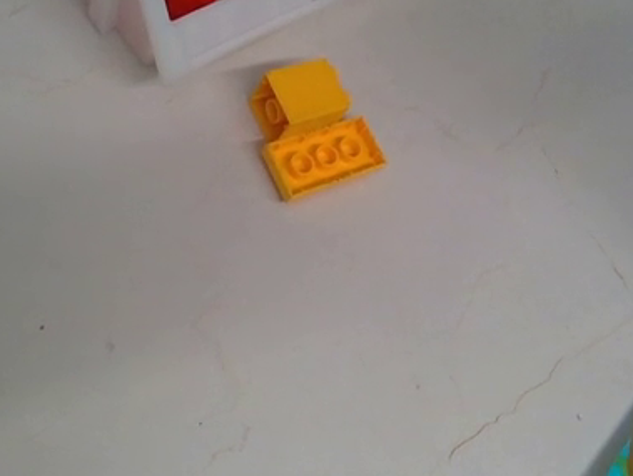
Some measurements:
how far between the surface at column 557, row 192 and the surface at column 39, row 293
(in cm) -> Best guess: 31.1 centimeters.
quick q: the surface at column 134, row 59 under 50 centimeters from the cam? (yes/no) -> yes
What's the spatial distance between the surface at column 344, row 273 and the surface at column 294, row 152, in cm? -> They're about 6.8 centimeters apart.
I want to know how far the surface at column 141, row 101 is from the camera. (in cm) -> Somewhere near 33.3 centimeters.
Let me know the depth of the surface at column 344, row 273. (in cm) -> The surface at column 344, row 273 sits about 34.7 centimeters away.
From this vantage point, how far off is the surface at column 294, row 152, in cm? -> Estimated at 34.4 centimeters.
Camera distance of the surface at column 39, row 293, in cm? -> About 28.6 centimeters.
